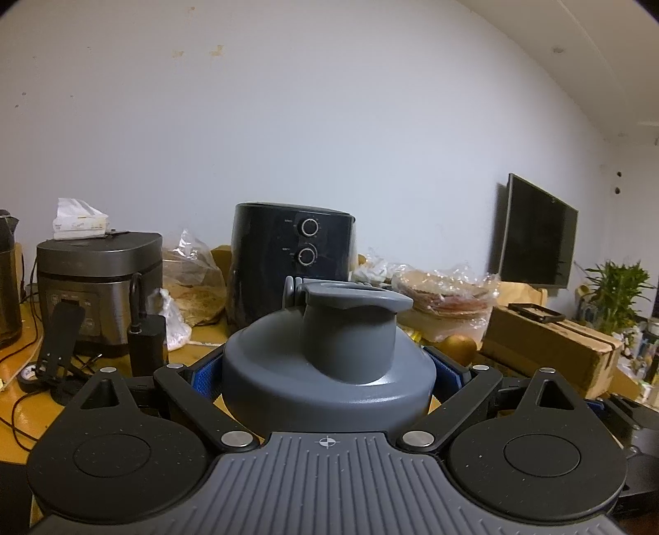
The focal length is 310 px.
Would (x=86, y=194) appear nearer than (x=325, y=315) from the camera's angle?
No

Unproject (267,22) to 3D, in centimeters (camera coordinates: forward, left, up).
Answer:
(82.7, 22.3, 94.8)

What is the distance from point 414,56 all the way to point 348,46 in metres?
0.329

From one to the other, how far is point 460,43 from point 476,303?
1.425 meters

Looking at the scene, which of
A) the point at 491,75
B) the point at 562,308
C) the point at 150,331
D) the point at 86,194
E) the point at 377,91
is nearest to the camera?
the point at 150,331

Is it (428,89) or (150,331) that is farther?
(428,89)

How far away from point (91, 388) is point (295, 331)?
0.077 m

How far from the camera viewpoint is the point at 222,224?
959 millimetres

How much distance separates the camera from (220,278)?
816 millimetres

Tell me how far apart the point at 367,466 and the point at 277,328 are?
0.067 meters

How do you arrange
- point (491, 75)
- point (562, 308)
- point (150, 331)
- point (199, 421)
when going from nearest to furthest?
point (199, 421)
point (150, 331)
point (491, 75)
point (562, 308)

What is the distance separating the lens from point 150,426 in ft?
0.200

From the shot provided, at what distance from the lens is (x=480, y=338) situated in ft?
2.041

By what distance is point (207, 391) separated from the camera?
10.7 centimetres

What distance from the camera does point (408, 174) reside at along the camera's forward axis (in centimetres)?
117.5

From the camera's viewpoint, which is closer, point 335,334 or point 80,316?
point 335,334

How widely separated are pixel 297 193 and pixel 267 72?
0.465 m

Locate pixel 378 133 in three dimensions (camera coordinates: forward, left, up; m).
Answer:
(1.090, -0.200, 0.559)

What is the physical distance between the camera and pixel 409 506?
42mm

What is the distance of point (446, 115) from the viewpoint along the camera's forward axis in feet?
3.888

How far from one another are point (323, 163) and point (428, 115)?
558 mm

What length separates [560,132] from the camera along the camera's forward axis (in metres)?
1.584

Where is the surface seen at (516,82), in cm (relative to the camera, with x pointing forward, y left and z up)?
(132.7, -116.5, 119.8)
